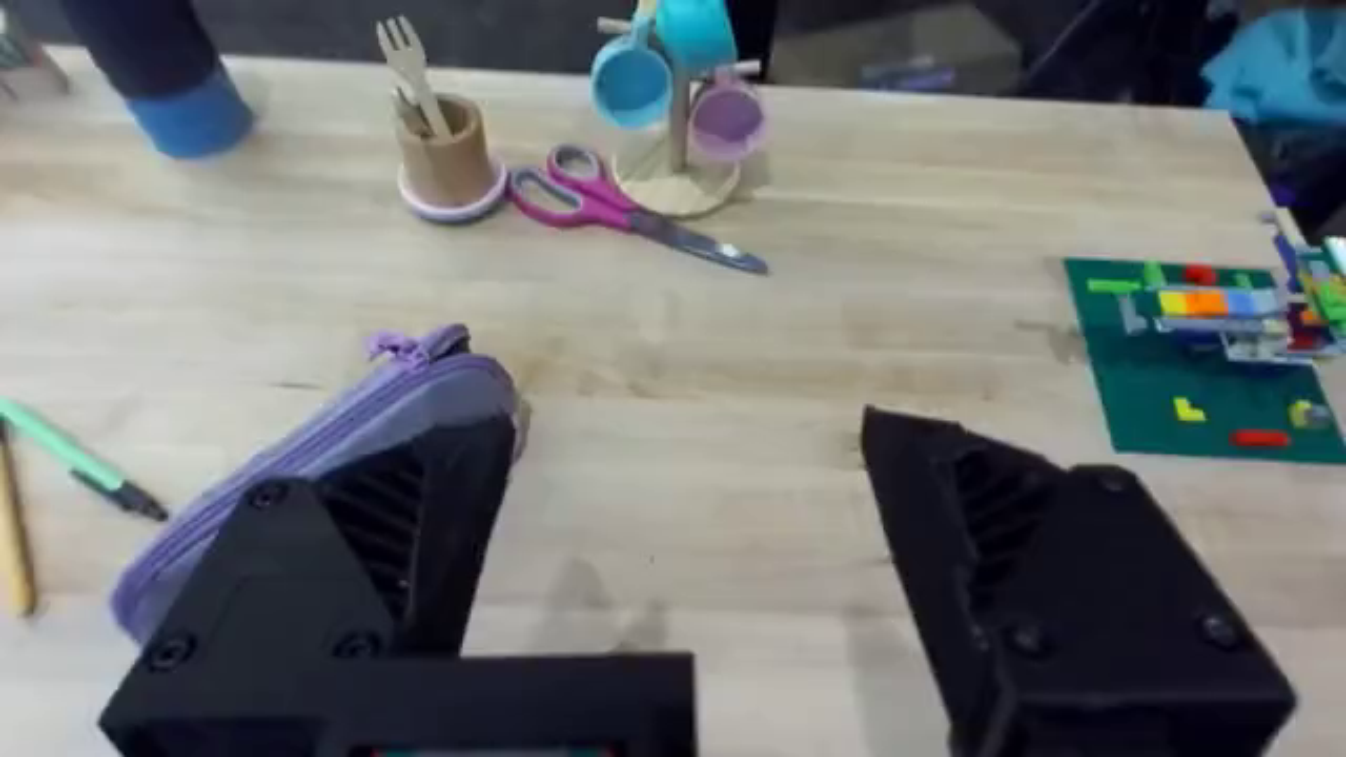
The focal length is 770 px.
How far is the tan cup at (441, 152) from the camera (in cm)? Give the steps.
Actual size ≈ 5.6 cm
Edge pixels: (404, 162), (484, 142)
Size in the image = √((484 − 404)² + (162 − 142)²) = 82 px
Depth = focal length × actual size / size in the image = 770 × 5.6 / 82 = 52.6 cm
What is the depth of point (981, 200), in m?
0.616
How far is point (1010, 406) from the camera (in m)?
0.522
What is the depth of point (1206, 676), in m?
0.100
